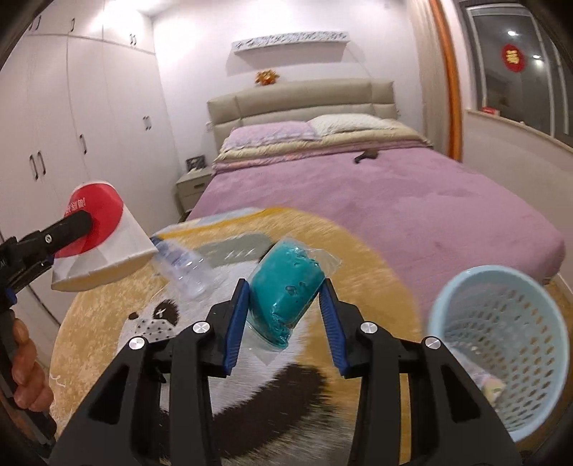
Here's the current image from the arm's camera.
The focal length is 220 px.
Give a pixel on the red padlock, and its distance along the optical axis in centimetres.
I don't see any red padlock in this image.

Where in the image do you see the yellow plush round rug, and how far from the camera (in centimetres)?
I can't tell, because I don't see any yellow plush round rug.

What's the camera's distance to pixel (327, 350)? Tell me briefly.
18.7 centimeters, roughly.

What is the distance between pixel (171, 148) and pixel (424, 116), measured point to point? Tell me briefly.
Around 290.6 centimeters, point to point.

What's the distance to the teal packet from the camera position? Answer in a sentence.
The teal packet sits about 10.9 centimeters away.

